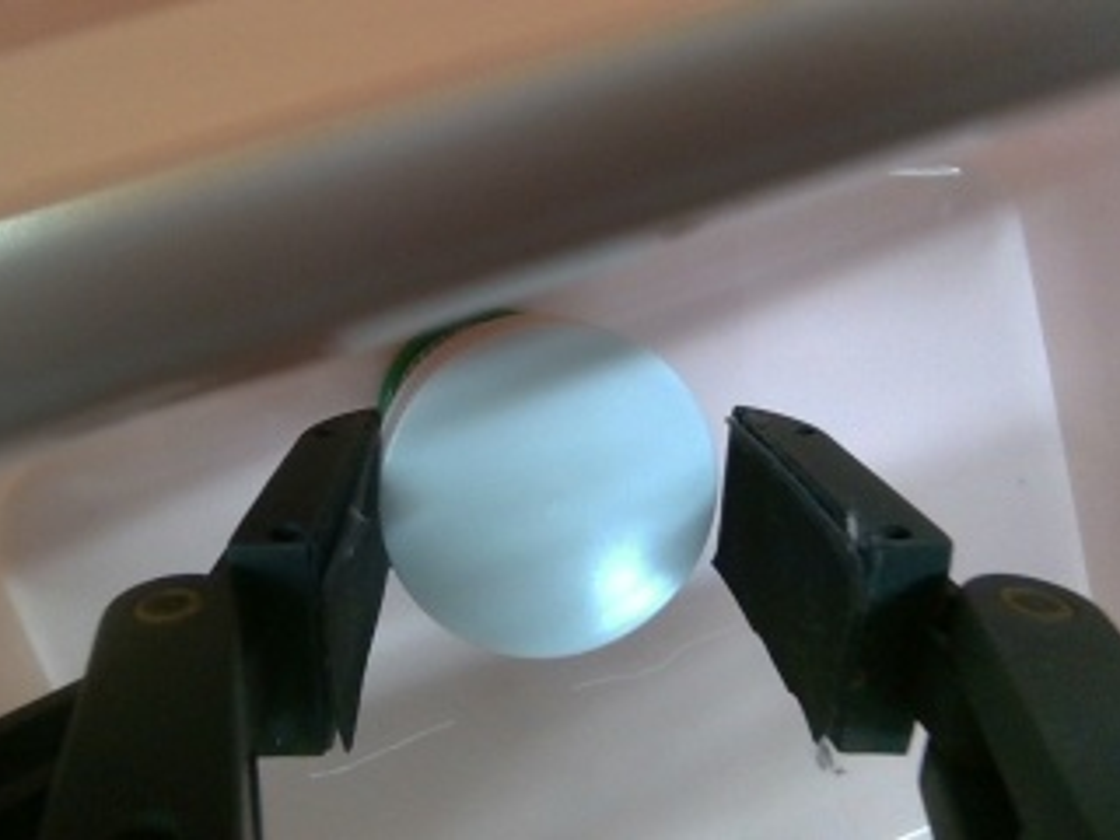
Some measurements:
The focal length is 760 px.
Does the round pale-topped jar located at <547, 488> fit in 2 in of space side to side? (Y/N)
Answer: Y
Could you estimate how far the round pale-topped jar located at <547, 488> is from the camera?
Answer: around 0.083 m
